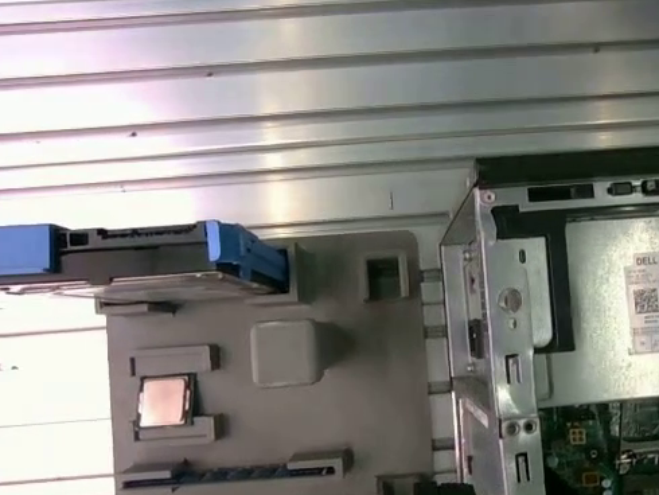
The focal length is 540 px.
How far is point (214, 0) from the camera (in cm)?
38.6
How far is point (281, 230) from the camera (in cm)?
38.0
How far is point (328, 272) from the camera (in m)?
0.371
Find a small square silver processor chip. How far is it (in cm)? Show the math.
Pixel: (164, 396)
Edges: (139, 402), (190, 402)
Apparent size = 190 - 139 = 51 px
Real size: about 3.4 cm
Distance = focal length * real size / apparent size = 540 * 3.4 / 51 = 36.0 cm
